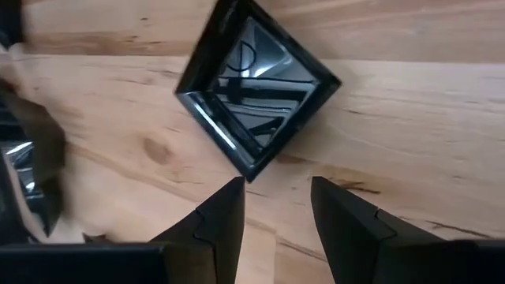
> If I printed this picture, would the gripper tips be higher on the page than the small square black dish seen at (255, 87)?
no
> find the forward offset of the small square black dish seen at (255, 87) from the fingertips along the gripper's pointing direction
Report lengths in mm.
20 millimetres
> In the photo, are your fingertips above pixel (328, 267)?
yes
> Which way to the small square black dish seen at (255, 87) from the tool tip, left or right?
left
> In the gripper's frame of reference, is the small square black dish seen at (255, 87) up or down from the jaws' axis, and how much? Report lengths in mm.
38 millimetres up
